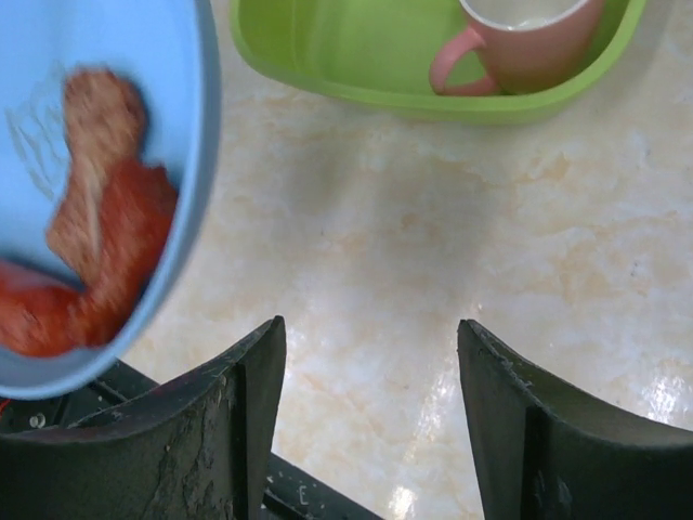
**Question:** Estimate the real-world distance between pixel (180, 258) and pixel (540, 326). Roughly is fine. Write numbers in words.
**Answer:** two hundred fifty-three millimetres

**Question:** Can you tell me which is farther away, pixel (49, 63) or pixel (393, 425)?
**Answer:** pixel (393, 425)

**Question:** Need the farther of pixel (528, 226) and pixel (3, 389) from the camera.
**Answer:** pixel (528, 226)

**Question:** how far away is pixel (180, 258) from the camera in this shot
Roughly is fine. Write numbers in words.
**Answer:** one hundred thirty-four millimetres

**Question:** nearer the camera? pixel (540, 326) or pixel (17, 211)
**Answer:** pixel (17, 211)

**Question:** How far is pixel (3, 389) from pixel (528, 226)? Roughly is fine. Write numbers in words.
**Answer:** two hundred ninety-seven millimetres

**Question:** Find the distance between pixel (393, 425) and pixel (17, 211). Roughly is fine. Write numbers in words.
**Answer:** two hundred fifty-nine millimetres

